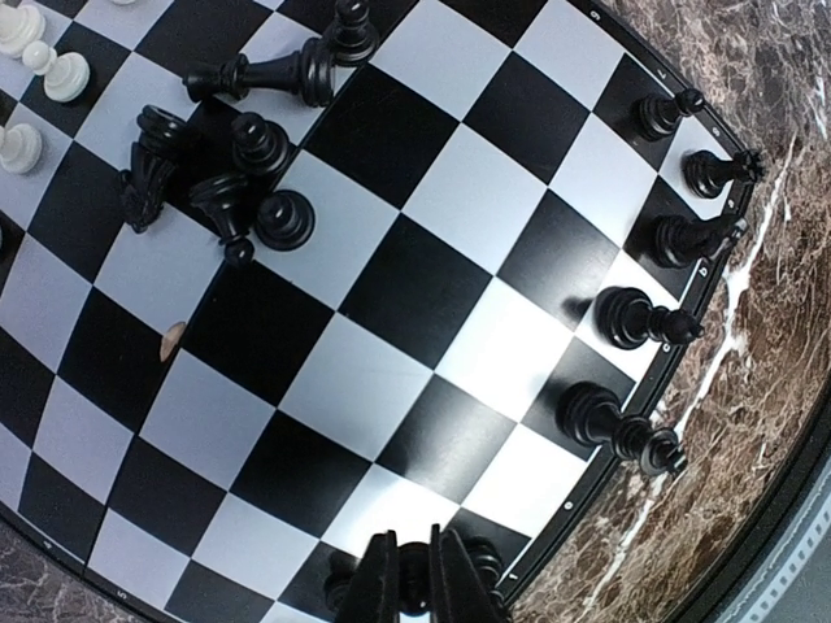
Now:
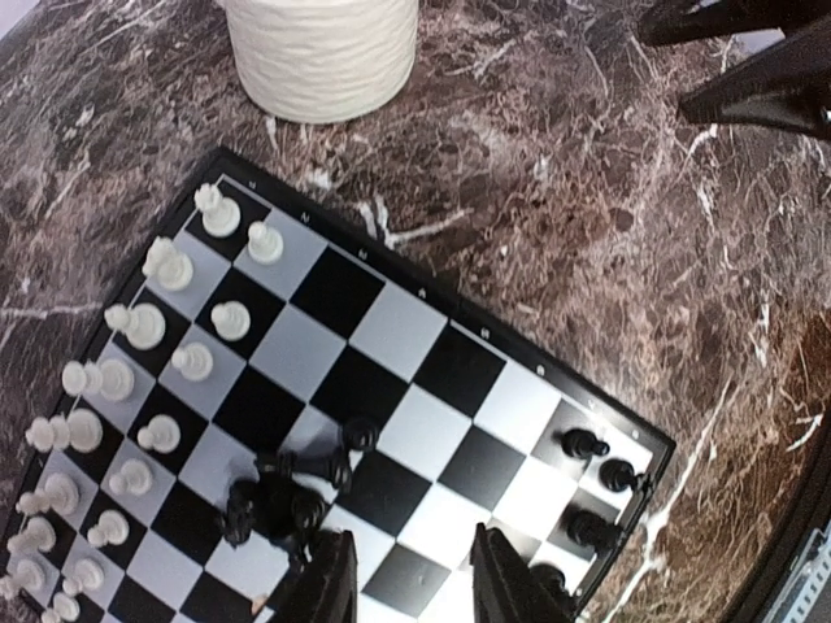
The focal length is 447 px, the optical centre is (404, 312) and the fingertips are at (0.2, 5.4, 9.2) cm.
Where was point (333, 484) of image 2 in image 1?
[302, 93]
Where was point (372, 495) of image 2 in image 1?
[364, 132]
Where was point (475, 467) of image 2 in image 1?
[519, 115]
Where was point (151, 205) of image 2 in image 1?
out of view
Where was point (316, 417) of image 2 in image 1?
[284, 27]
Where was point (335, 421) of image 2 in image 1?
[312, 30]
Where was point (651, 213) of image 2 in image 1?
out of view
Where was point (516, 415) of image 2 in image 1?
[568, 59]
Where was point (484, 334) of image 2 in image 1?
out of view
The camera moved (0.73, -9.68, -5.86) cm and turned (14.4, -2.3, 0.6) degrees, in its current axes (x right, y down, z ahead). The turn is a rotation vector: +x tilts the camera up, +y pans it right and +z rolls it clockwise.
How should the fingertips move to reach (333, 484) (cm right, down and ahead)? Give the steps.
Match in image 1: (302, 93)
Lens distortion: too large to triangulate
Depth ~ 16.5 cm
Right of the camera ~ -2.8 cm
Down from the camera ~ 6.7 cm
Offset = (right, down, depth) - fingertips = (-2.8, 6.7, 16.5) - (0.2, 5.4, 9.2) = (-3.0, 1.3, 7.3) cm
Is that point where the fingertips would close? no
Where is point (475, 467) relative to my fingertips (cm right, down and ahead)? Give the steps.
Match in image 1: (519, 115)
Lens distortion: too large to triangulate
Depth ~ 18.8 cm
Right of the camera ~ 3.2 cm
Down from the camera ~ 6.9 cm
Offset = (right, down, depth) - fingertips = (3.2, 6.9, 18.8) - (0.2, 5.4, 9.2) = (3.0, 1.5, 9.6) cm
Is that point where the fingertips would close? no
